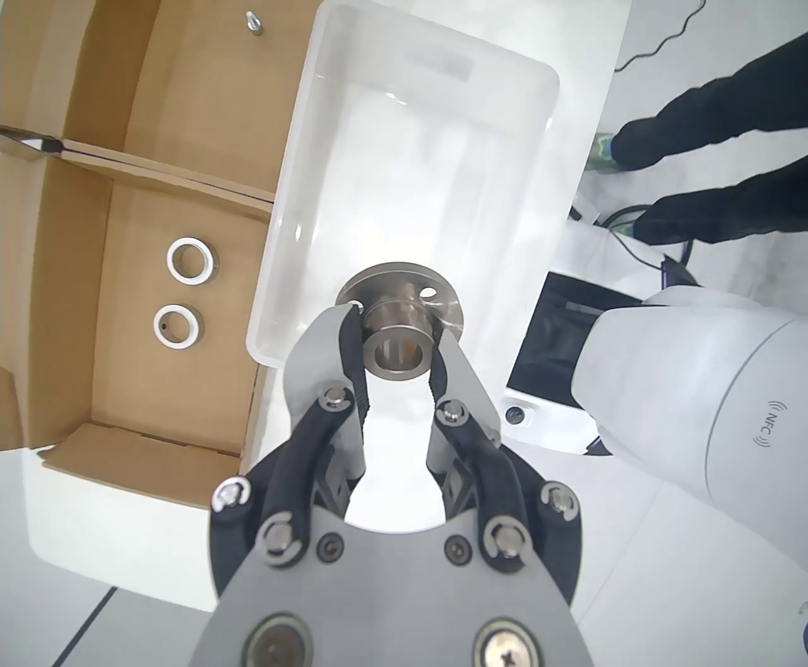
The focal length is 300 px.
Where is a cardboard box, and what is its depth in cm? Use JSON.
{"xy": [75, 188], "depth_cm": 27.1}
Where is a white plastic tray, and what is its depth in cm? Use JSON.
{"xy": [295, 188], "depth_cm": 25.5}
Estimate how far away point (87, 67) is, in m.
0.24
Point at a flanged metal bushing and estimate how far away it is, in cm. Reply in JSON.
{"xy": [405, 301], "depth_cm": 11.9}
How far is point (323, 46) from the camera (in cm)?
22.4
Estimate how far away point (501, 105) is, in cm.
28.0
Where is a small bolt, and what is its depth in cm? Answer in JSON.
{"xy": [255, 21], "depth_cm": 27.4}
